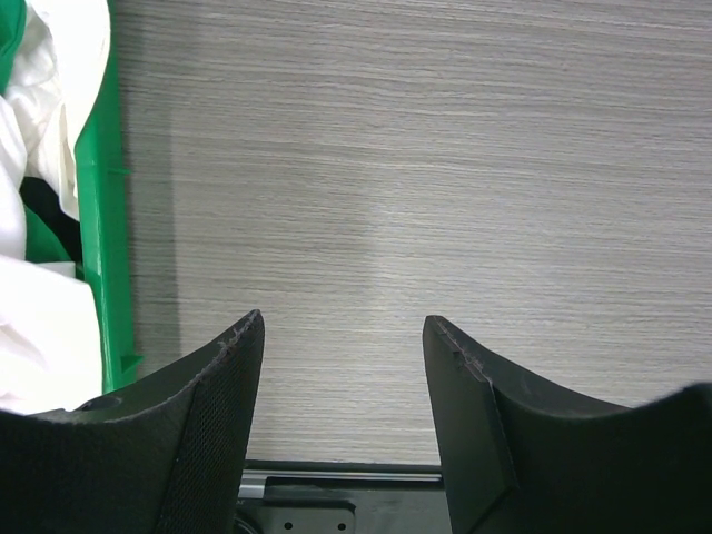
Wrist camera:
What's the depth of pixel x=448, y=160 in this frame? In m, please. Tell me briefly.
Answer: Pixel x=448, y=160 has a depth from the camera of 0.301 meters.
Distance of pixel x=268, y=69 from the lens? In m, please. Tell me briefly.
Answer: Looking through the camera, pixel x=268, y=69 is about 0.285 meters away.
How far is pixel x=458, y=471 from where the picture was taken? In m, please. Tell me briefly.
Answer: Measured from the camera, pixel x=458, y=471 is 0.106 meters away.
